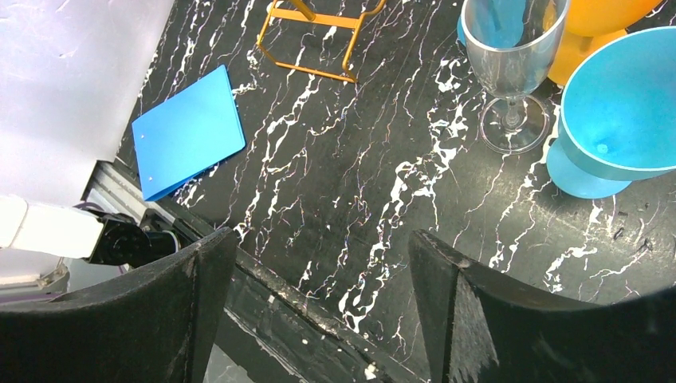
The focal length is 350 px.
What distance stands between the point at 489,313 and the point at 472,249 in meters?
0.324

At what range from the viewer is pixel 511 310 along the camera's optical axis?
6.4 centimetres

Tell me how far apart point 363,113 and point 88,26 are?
0.529 m

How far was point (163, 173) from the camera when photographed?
0.597 m

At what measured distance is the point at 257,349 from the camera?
485 mm

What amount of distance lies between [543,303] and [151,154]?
0.670 m

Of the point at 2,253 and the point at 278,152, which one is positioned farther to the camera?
the point at 2,253

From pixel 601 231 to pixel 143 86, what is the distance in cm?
77.4

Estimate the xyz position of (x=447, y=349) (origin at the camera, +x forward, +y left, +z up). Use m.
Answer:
(0.100, -0.032, -0.045)

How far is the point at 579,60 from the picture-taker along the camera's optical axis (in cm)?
34.5

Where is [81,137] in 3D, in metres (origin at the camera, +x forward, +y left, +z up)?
(0.665, 0.500, 0.112)

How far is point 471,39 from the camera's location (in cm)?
19.3

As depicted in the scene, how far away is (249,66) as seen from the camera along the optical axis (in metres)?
0.555

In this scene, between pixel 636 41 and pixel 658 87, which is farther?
pixel 658 87

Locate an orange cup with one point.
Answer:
[614, 12]

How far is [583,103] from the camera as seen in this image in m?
0.247

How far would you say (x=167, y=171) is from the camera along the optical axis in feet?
1.953

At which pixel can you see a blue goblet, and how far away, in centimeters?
(622, 112), 25.8 centimeters

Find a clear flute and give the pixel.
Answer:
(510, 56)
